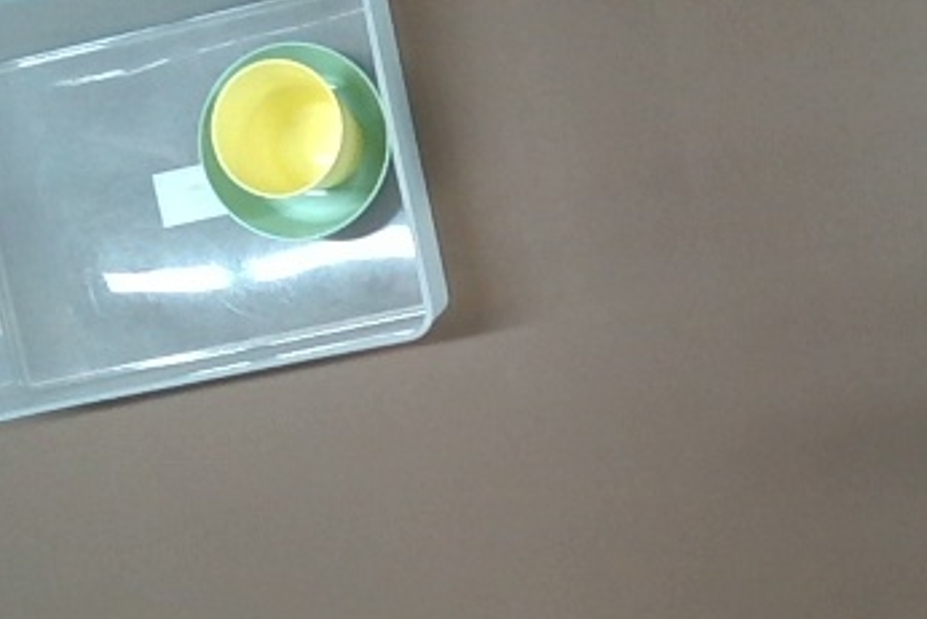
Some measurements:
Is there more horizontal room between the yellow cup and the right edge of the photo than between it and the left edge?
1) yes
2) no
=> 1) yes
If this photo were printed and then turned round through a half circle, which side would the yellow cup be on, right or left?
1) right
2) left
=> 1) right
